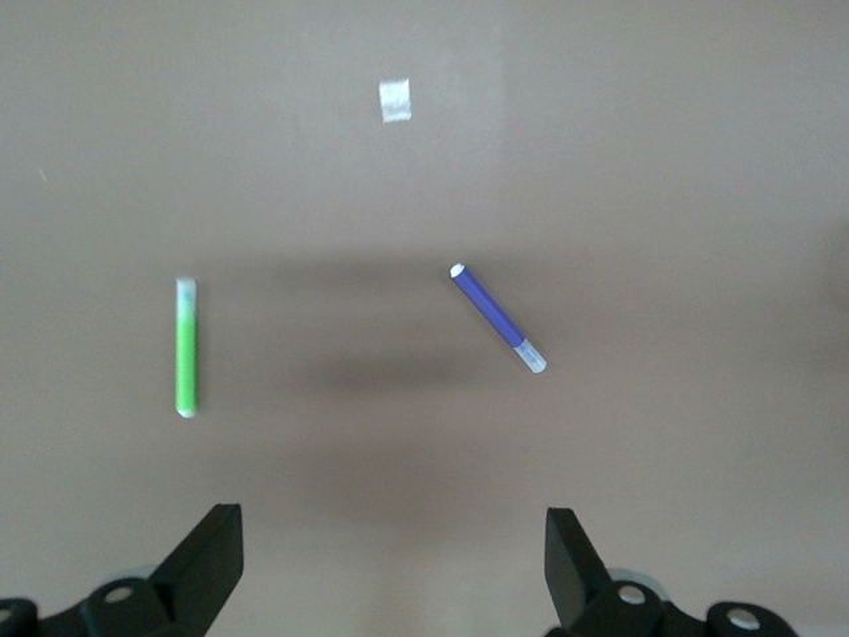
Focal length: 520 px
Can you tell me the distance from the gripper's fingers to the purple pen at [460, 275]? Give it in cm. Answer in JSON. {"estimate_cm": 32.4}
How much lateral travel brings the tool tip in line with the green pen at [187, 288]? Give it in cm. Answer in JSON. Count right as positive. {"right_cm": -20.9}
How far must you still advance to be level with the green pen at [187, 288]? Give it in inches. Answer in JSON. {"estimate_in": 12.1}
